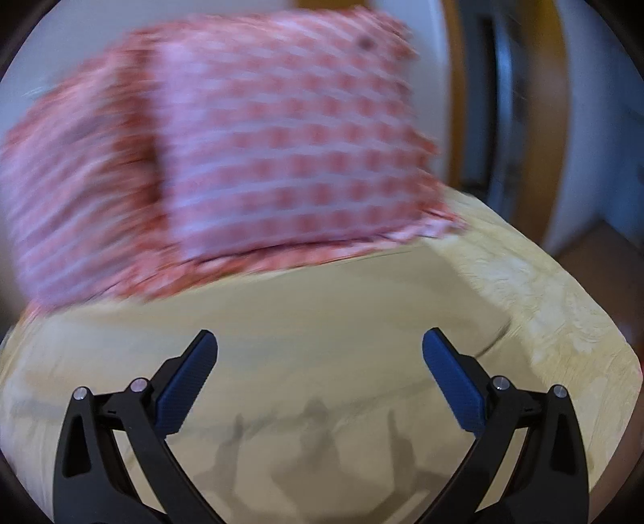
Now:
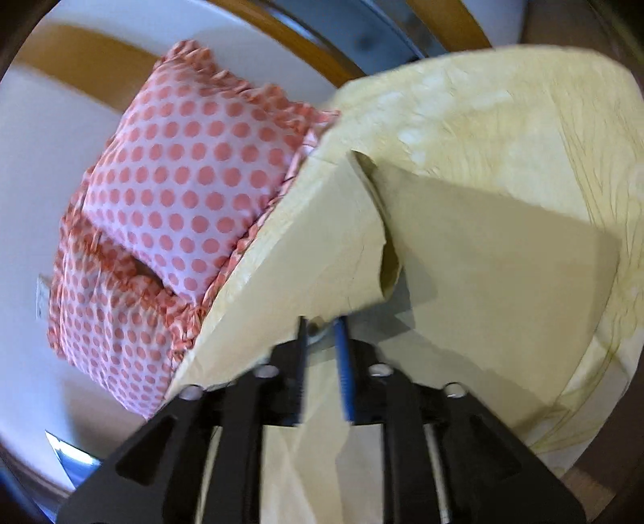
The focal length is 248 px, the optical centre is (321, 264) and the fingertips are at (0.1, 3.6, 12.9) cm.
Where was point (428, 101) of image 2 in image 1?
[549, 307]
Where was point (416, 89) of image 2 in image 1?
[545, 284]
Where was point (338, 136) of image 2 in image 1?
[464, 251]
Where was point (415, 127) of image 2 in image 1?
[538, 322]
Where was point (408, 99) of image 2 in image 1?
[536, 287]
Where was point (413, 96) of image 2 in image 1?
[542, 290]
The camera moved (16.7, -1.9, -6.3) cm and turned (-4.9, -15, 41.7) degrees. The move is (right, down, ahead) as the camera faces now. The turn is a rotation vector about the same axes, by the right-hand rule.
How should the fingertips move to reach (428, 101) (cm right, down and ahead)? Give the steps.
In image 1: (549, 307)
Lens distortion: too large to triangulate
Estimated depth ≈ 18.0 cm
Right of the camera ≈ 10.1 cm
Down from the camera ≈ -15.4 cm
Offset = (right, down, depth) - fingertips = (10.1, -15.4, 18.0) - (0.1, 3.6, 12.9) = (10.0, -19.0, 5.1) cm
Would the fingertips close on that exact spot? no
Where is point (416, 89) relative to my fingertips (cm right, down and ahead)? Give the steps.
In image 1: (545, 284)
Lens distortion: too large to triangulate
Estimated depth ≈ 20.2 cm
Right of the camera ≈ 10.3 cm
Down from the camera ≈ -18.8 cm
Offset = (right, down, depth) - fingertips = (10.3, -18.8, 20.2) - (0.1, 3.6, 12.9) = (10.2, -22.4, 7.3) cm
Would the fingertips close on that exact spot? no
